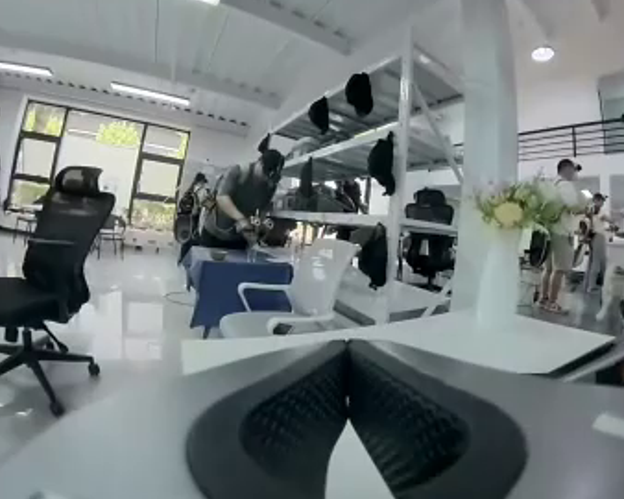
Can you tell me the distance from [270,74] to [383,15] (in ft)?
6.498

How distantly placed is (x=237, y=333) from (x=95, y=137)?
16.058 feet

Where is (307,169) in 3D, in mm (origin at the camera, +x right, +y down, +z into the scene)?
(-37, -531, 1794)

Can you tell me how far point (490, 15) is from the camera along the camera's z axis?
3.482 feet

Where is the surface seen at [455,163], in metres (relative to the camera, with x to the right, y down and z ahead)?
(0.766, -0.451, 1.321)

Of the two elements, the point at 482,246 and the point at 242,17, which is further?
the point at 242,17

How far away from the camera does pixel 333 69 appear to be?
2.808 meters

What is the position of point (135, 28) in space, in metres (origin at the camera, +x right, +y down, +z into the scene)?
(-2.193, -2.489, 2.439)

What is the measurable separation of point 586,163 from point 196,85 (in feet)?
27.027

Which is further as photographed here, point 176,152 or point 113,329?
point 176,152

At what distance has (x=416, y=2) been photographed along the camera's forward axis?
1629 millimetres

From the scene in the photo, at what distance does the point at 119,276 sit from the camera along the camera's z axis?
343.8 cm

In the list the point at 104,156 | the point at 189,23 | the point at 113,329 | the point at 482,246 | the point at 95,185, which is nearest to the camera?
the point at 482,246

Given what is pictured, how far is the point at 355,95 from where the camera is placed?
1.332m

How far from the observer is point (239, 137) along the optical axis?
494.5 centimetres

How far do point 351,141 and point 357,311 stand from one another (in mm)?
915

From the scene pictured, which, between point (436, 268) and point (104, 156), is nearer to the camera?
point (436, 268)

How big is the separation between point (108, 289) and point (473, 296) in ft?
11.693

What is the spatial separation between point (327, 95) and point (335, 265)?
122.1cm

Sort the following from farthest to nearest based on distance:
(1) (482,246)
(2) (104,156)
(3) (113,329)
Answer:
(2) (104,156) > (3) (113,329) > (1) (482,246)

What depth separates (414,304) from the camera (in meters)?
1.476

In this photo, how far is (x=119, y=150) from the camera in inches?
167.01

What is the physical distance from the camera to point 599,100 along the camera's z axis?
3850mm
